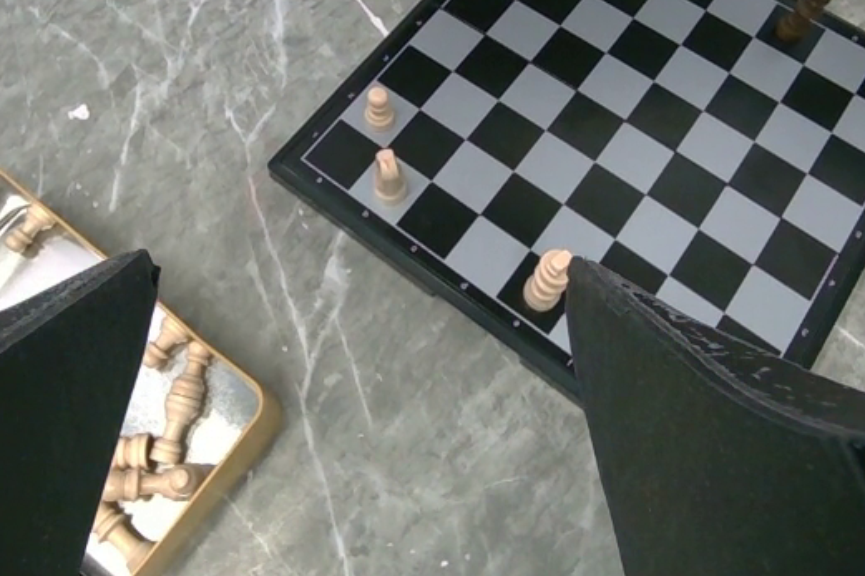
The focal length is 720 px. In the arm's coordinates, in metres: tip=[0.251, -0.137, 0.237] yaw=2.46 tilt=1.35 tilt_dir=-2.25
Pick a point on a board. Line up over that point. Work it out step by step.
Board: pixel (635, 135)
Spot straight below the gripper: (380, 429)
Offset right in the picture ≈ 0.140 m
Offset up in the picture ≈ 0.153 m
Picture right, in the arm's axes = (cos(yaw), sin(yaw)) = (cos(2.46), sin(2.46)) = (-0.777, 0.630)
Picture up, in the arm's axes = (-sin(yaw), cos(yaw)) = (-0.630, -0.777)
Move = offset right * picture right + offset up * picture up = 0.140 * (-0.777, 0.630) + 0.153 * (-0.630, -0.777) = (-0.205, -0.031) m
Goal = tip + move = (0.251, -0.137) + (-0.205, -0.031) = (0.046, -0.168) m
Length of the move = sqrt((-0.205)^2 + (-0.031)^2) = 0.207 m
Already lined up (within 0.02 m)? 0.207 >= 0.02, so no
